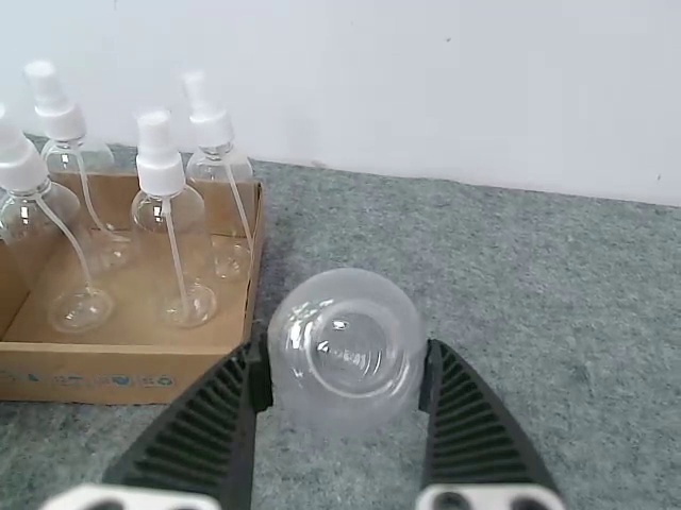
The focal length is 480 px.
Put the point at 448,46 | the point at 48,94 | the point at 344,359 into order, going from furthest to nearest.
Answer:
the point at 448,46, the point at 48,94, the point at 344,359

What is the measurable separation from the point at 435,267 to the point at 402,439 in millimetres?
146

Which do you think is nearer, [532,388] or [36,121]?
[532,388]

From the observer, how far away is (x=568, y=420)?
29.0cm

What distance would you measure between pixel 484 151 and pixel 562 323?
18.2 cm

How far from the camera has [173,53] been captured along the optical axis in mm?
415

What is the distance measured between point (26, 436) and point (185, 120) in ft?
0.982

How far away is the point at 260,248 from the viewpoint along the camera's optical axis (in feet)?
1.148

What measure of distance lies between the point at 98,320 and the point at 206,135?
14.2 centimetres

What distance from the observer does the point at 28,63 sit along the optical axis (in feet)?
1.398

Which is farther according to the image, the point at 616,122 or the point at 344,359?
the point at 616,122

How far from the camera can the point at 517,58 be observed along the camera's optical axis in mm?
394

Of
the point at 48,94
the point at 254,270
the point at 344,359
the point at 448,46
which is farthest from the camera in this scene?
the point at 448,46

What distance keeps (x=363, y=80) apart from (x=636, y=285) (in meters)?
0.280

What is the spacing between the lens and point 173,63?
0.420 m

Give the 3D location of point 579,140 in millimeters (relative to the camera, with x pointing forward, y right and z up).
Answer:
(434, 206, 104)

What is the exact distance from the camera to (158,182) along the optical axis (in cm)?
25.2

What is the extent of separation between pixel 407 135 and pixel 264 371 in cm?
36.3

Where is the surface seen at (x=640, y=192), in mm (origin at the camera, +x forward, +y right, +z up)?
(461, 277, 60)

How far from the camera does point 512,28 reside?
0.380m

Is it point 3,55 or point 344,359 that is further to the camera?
point 3,55

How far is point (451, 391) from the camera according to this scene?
0.354ft

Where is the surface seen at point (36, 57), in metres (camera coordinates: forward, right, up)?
(0.423, -0.278, 0.175)
